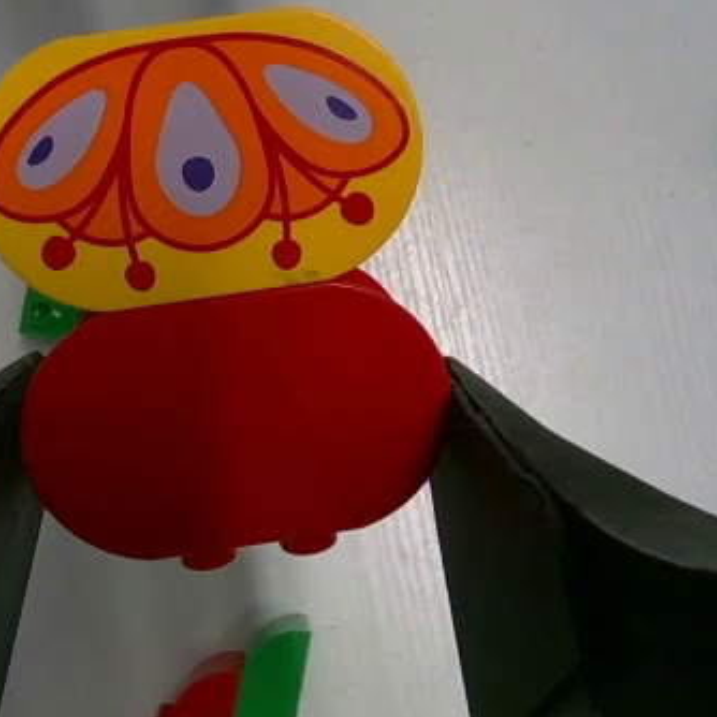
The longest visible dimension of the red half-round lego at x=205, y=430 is 62 mm.
